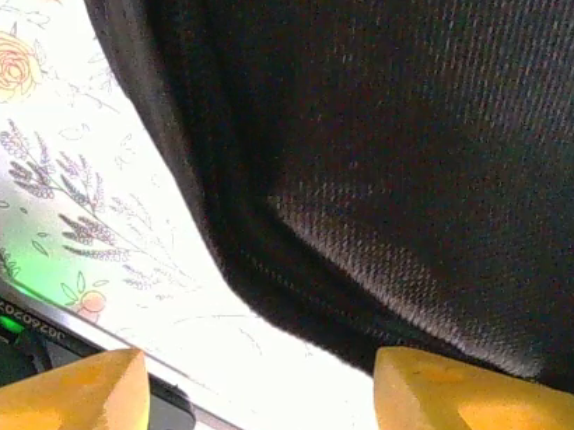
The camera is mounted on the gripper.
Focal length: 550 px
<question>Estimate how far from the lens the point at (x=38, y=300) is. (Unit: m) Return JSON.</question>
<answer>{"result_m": 0.23}</answer>
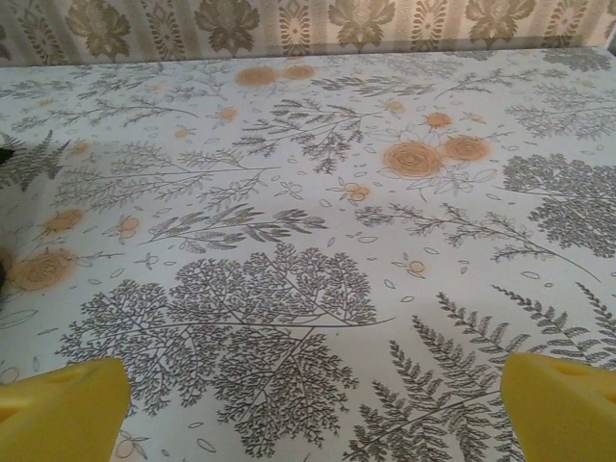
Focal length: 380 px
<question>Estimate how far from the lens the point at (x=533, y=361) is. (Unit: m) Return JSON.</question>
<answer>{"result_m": 0.08}</answer>
